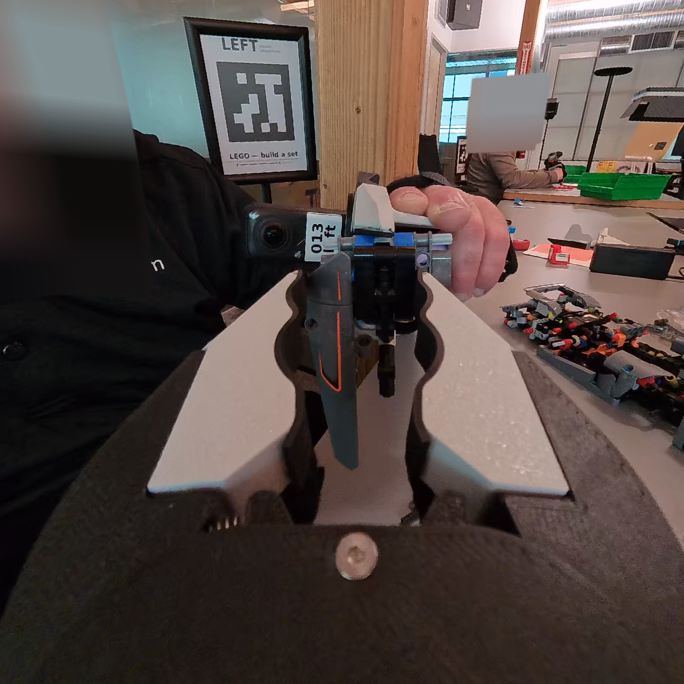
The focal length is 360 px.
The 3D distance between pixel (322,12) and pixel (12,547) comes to 0.850 m.
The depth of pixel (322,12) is 0.609 m.
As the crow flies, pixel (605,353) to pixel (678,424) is 0.090 m.
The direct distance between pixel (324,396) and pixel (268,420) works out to 0.088 m.
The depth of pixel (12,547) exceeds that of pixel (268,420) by 0.216 m.
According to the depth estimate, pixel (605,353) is 0.378 m from the camera.
